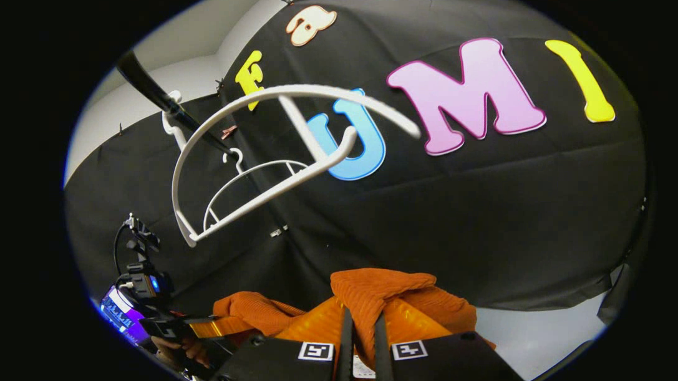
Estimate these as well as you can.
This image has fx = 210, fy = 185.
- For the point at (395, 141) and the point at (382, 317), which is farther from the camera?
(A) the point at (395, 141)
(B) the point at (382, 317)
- A
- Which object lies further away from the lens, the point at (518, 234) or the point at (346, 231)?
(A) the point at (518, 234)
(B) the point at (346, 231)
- B
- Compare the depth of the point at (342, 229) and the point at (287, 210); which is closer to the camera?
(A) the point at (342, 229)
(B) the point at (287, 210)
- A
